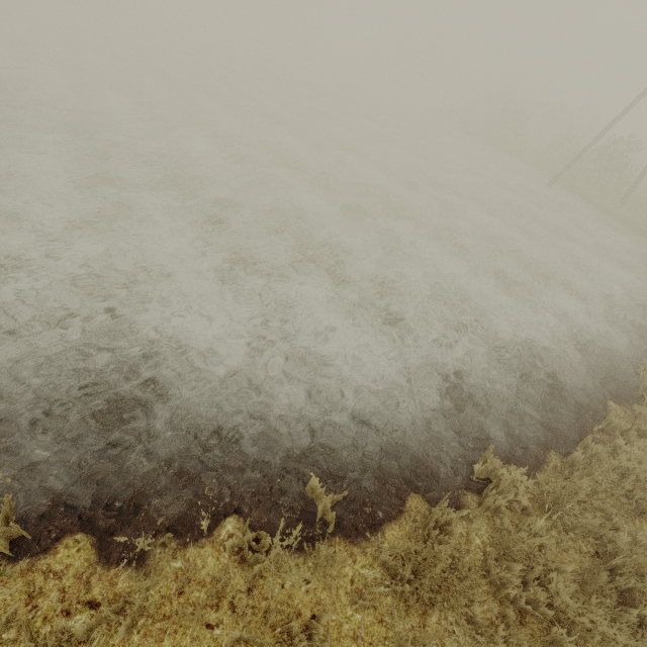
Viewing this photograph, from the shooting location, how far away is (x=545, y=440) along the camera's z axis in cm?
507

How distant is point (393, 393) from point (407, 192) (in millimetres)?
11016

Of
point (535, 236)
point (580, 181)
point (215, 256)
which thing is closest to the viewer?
point (215, 256)

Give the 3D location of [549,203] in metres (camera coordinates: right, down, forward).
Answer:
(11.64, -6.17, 16.67)

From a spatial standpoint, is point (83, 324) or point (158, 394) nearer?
point (158, 394)

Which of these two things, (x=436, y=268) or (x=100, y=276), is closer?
(x=100, y=276)

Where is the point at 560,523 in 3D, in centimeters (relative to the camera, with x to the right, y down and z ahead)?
(282, 237, 385)

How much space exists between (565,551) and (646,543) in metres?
1.27

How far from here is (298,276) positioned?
7.37m

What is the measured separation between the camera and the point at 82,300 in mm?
5484

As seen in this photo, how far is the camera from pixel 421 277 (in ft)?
27.7

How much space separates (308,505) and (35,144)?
42.2ft

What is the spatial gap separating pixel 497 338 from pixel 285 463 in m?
5.38

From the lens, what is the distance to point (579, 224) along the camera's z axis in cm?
1484

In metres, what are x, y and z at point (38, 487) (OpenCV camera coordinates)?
(-2.92, 1.69, 3.32)

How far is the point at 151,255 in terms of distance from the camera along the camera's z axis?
6.86m

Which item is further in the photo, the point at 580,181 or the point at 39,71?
the point at 580,181

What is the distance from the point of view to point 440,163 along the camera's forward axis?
19125mm

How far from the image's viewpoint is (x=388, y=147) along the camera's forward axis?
64.8ft

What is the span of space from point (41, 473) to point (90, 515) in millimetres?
759

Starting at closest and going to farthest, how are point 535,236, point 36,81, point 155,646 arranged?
point 155,646
point 535,236
point 36,81
